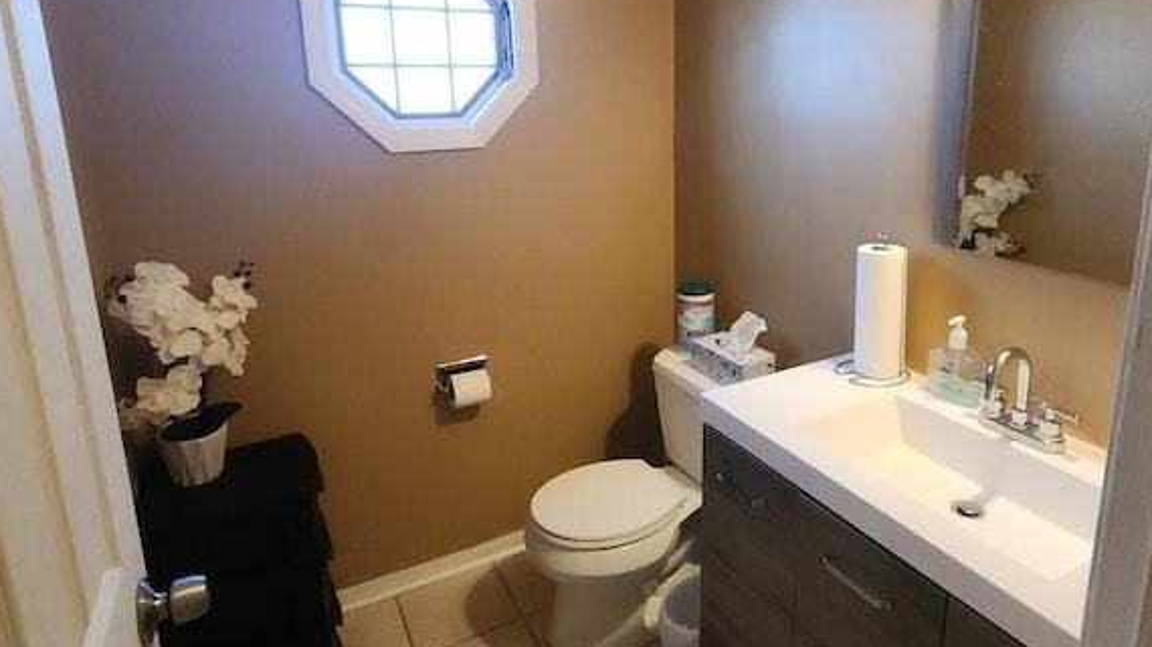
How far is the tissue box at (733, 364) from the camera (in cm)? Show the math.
Edge pixels: (692, 345), (776, 370)
Actual span ≈ 24.6 cm
Span in pixels = sqrt((776 - 692)^2 + (370 - 345)^2) = 88 px
Focal length ≈ 730 px
Depth = focal length * actual span / span in pixels = 730 * 24.6 / 88 = 204.1 cm
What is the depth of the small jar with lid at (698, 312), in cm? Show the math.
Edge pixels: (690, 281), (691, 350)
Actual span ≈ 21.0 cm
Span in pixels = sqrt((691 - 690)^2 + (350 - 281)^2) = 69 px
Depth = focal length * actual span / span in pixels = 730 * 21.0 / 69 = 222.2 cm
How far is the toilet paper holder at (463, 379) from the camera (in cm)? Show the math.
Edge pixels: (435, 382), (491, 382)
Actual span ≈ 16.8 cm
Span in pixels = 491 - 435 = 56 px
Depth = focal length * actual span / span in pixels = 730 * 16.8 / 56 = 219.0 cm
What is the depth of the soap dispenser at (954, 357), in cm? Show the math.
Edge pixels: (960, 315), (954, 404)
Actual span ≈ 18.6 cm
Span in pixels = sqrt((960 - 954)^2 + (404 - 315)^2) = 89 px
Depth = focal length * actual span / span in pixels = 730 * 18.6 / 89 = 152.6 cm
